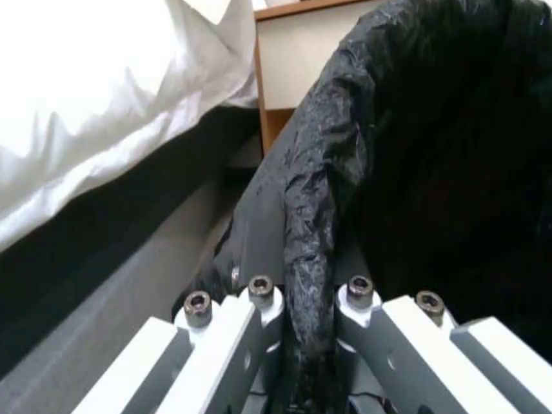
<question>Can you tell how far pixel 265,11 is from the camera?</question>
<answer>Maybe 67.4 centimeters.</answer>
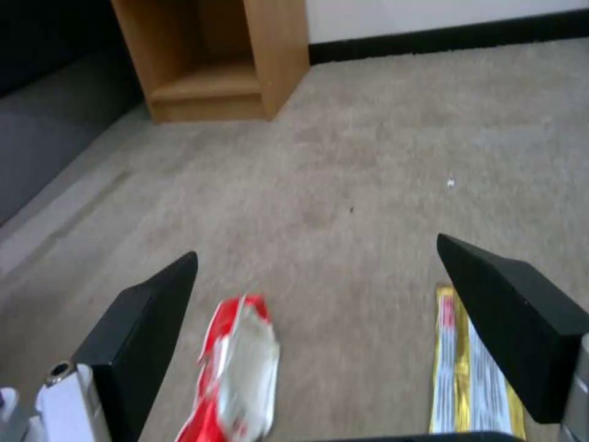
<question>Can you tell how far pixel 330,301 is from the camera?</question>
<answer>Maybe 36.6 centimeters.</answer>
